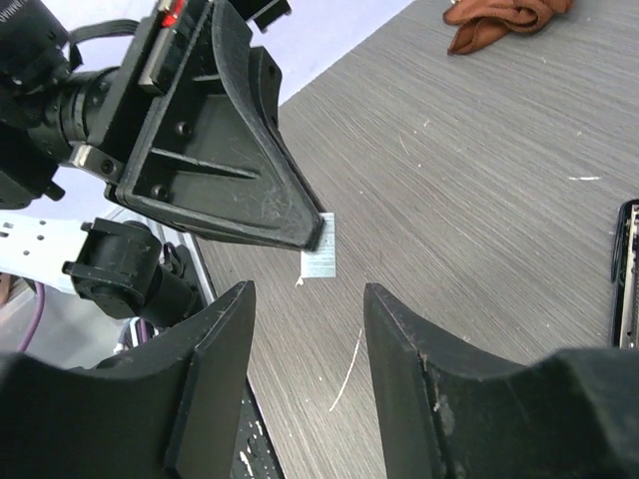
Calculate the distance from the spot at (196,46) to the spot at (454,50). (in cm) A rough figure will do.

45 centimetres

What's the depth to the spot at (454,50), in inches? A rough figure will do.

20 inches

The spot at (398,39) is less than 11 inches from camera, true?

nope

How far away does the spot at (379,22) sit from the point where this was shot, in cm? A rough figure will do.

65 centimetres

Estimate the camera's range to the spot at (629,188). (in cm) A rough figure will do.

33 centimetres

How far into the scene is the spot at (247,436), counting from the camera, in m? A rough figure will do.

0.37 metres

